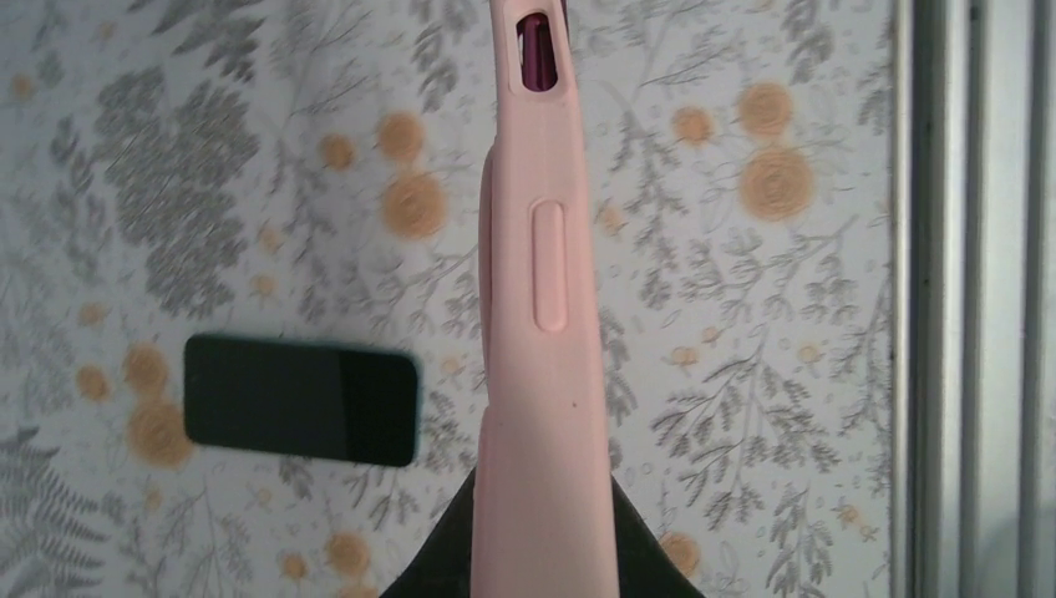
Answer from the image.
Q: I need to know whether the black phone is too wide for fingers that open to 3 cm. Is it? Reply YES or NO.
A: YES
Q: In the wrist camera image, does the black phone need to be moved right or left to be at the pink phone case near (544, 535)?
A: Right
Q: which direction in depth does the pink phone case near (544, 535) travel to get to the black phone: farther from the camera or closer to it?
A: Farther
